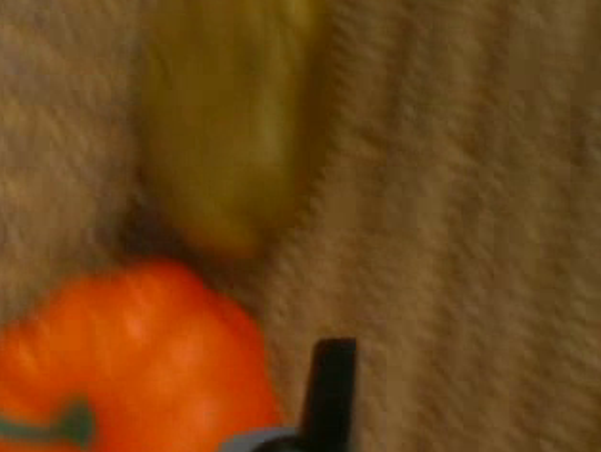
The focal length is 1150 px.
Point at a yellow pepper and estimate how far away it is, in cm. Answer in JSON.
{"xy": [230, 90], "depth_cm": 30.3}
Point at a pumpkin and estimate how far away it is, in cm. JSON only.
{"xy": [121, 399], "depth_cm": 29.8}
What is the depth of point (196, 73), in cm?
30.7
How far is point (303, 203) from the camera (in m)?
0.327
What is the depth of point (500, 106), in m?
0.345
